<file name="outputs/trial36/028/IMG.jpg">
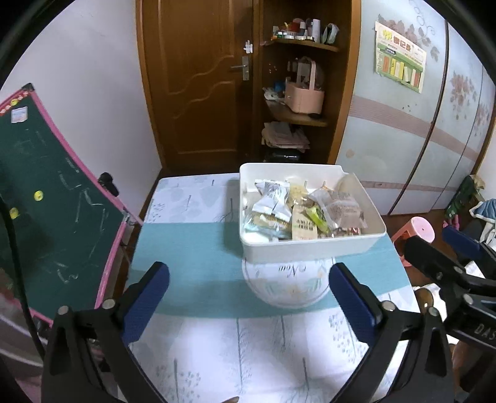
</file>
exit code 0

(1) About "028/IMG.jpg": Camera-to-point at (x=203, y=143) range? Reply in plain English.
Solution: Relative to the camera, the point at (x=203, y=143) sits at a depth of 59.3 inches.
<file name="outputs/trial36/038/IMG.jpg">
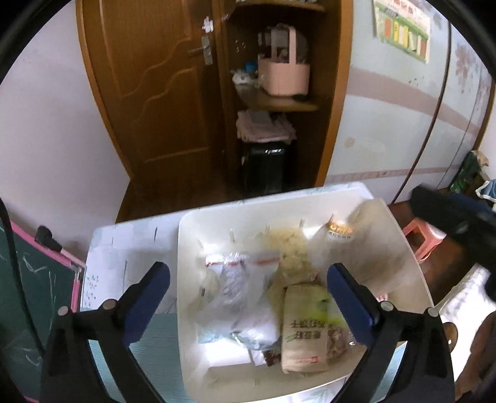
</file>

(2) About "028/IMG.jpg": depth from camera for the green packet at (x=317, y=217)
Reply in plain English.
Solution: Relative to the camera, the green packet at (x=317, y=217) sits at a depth of 14.9 inches.
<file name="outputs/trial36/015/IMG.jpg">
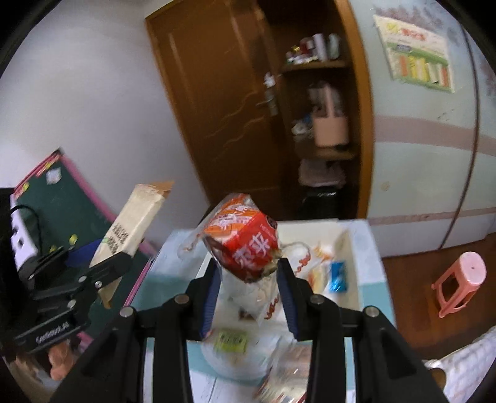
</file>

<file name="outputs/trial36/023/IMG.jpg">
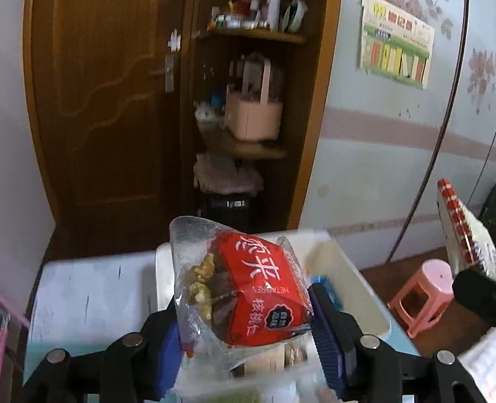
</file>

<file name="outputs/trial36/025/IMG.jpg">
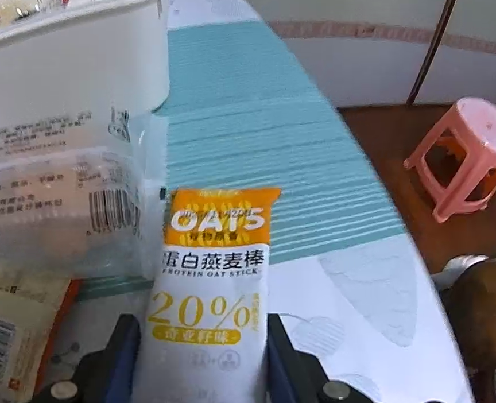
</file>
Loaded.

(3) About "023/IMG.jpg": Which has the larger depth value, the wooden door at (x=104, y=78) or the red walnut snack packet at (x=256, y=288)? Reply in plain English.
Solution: Comparing the red walnut snack packet at (x=256, y=288) and the wooden door at (x=104, y=78), the more distant object is the wooden door.
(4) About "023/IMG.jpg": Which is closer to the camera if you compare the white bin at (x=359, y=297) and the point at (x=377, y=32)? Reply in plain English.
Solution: Comparing the white bin at (x=359, y=297) and the point at (x=377, y=32), the smaller distance from the camera belongs to the white bin at (x=359, y=297).
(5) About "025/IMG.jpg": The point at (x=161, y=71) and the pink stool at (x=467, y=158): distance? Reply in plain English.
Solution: The straight-line distance between the point at (x=161, y=71) and the pink stool at (x=467, y=158) is 36.5 inches.
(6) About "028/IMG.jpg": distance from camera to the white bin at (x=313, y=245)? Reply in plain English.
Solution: The estimated depth of the white bin at (x=313, y=245) from the camera is 12.6 inches.
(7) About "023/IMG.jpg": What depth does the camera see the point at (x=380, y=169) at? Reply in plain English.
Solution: The distance from the camera to the point at (x=380, y=169) is 40.9 inches.
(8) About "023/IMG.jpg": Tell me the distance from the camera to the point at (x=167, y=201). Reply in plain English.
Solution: The point at (x=167, y=201) appears at a camera distance of 60.7 inches.
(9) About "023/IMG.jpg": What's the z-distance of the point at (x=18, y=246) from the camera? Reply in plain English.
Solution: The point at (x=18, y=246) has a depth from the camera of 35.3 inches.
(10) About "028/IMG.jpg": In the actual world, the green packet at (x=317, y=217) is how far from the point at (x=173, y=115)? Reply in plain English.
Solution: The vector from the green packet at (x=317, y=217) to the point at (x=173, y=115) has a length of 55.2 inches.
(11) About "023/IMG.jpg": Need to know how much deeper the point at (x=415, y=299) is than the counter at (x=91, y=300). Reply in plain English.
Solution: The depth of the point at (x=415, y=299) exceeds that of the counter at (x=91, y=300) by 32.6 inches.
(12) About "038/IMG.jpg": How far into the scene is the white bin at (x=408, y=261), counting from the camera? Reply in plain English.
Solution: As far as I can tell, the white bin at (x=408, y=261) is 7.5 inches from the camera.
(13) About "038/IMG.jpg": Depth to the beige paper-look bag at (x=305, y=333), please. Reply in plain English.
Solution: Along the camera's viewing axis, the beige paper-look bag at (x=305, y=333) is 6.7 inches out.
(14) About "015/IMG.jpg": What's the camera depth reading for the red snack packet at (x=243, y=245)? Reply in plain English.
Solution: The camera is separated from the red snack packet at (x=243, y=245) by 3.6 inches.
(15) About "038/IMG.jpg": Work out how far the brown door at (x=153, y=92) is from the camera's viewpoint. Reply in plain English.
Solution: The camera depth at the brown door at (x=153, y=92) is 37.2 inches.
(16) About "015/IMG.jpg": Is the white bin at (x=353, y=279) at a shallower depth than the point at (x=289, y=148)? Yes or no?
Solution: yes
